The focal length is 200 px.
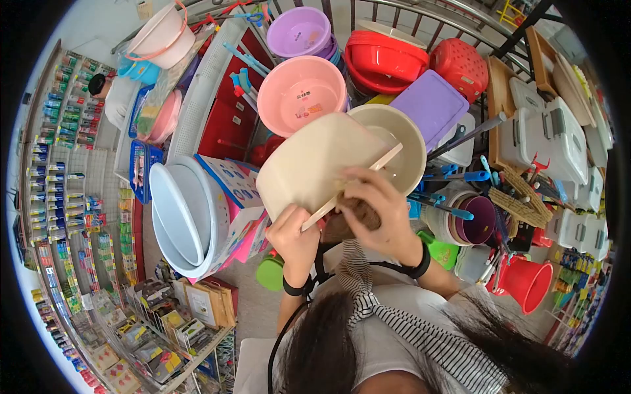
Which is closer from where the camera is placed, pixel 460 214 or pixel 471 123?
pixel 460 214

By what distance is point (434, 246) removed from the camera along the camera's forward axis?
1059mm

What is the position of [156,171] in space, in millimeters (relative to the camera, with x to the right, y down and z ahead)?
(-450, -66, 446)

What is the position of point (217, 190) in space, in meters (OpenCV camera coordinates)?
(-0.293, -0.011, 0.563)

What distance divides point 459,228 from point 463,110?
0.520 meters

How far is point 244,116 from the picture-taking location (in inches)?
47.23

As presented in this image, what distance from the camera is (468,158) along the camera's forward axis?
83.4 centimetres

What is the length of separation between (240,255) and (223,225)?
1.455 ft

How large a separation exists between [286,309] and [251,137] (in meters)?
1.316

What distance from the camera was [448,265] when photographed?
1.034 meters

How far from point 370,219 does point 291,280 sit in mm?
161

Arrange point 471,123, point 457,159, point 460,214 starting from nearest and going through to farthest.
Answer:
point 460,214, point 471,123, point 457,159

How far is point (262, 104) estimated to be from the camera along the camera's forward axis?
72.5 cm

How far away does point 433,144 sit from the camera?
0.679 metres

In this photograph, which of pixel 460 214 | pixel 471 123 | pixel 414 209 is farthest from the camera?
pixel 414 209

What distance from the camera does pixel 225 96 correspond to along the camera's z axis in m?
0.951

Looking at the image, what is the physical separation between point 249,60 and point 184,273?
851 mm

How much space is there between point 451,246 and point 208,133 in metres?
1.589

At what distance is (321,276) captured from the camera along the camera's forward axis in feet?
1.399

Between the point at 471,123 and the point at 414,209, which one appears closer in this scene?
the point at 471,123

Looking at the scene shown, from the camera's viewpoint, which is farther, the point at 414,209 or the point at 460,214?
the point at 414,209

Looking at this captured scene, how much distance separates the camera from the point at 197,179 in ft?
1.619

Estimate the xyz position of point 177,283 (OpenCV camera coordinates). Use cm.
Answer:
(-110.9, 72.9, 124.2)
